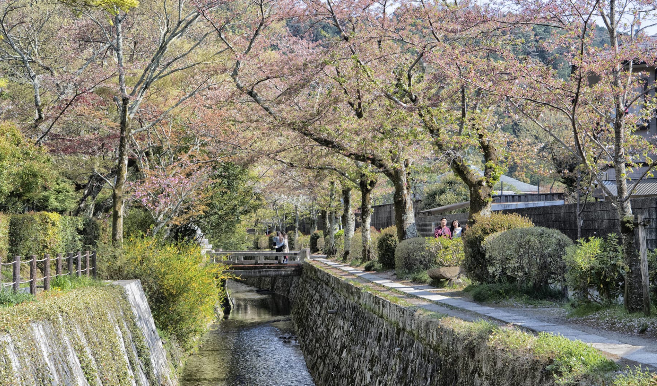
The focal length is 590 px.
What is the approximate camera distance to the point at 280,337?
2042cm

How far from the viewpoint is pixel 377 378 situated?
375 inches

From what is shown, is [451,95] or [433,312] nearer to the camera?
[433,312]

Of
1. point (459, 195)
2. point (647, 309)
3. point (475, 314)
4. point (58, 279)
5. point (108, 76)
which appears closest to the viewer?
point (647, 309)

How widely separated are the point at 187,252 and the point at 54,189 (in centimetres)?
1133

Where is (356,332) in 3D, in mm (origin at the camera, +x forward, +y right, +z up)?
(12000, 568, -2841)

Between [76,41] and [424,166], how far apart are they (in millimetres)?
14420

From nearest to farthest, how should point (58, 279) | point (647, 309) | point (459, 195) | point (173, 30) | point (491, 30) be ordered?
point (647, 309) → point (58, 279) → point (491, 30) → point (173, 30) → point (459, 195)

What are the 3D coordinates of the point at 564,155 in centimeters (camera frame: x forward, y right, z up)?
(3142, 1258, 198)

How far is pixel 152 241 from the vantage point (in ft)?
51.4

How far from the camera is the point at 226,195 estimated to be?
945 inches

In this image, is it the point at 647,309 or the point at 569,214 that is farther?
the point at 569,214

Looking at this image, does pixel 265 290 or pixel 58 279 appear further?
pixel 265 290

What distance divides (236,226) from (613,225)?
1767 cm

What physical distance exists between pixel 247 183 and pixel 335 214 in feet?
30.3

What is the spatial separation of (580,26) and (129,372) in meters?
8.90

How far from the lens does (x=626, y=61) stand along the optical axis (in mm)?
10467

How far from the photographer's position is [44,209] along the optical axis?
26.5 metres

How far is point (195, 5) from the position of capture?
1690cm

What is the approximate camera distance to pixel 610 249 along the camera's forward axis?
8.45 metres

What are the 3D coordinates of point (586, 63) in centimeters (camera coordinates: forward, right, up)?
(830, 363, 183)

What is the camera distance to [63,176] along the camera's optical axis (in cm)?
2383

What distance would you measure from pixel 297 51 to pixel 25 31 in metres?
10.7
